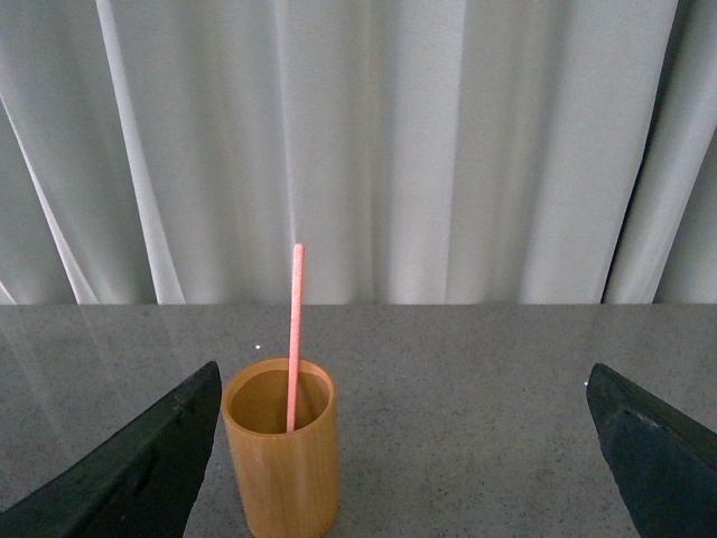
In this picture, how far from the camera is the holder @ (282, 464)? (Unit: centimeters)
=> 29.7 cm
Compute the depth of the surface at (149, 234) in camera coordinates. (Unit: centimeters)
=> 58.9 cm
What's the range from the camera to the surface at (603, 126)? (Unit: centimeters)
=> 52.6 cm
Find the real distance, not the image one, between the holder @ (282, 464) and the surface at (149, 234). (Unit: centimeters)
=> 41.2 cm
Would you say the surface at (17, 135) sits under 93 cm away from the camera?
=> Yes
